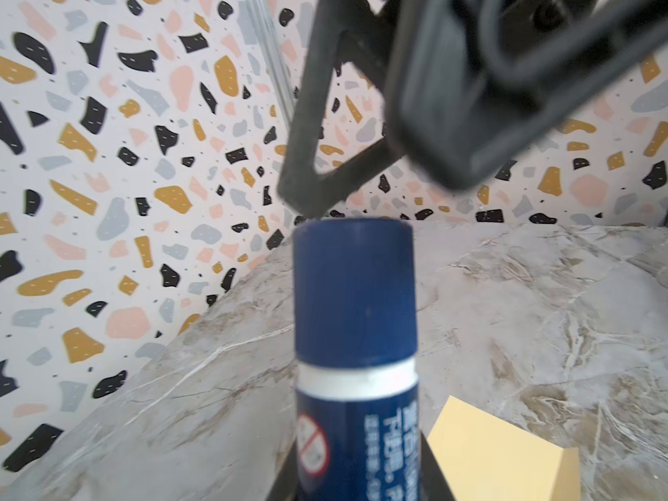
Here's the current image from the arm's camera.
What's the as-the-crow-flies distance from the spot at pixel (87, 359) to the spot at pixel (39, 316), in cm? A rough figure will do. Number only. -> 8
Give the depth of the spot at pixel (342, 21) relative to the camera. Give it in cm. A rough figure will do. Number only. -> 11
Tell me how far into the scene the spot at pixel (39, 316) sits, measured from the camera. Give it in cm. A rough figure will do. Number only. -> 45
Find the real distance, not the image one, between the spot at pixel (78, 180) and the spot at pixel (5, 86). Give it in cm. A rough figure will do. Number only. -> 11
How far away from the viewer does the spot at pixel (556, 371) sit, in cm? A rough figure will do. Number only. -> 31
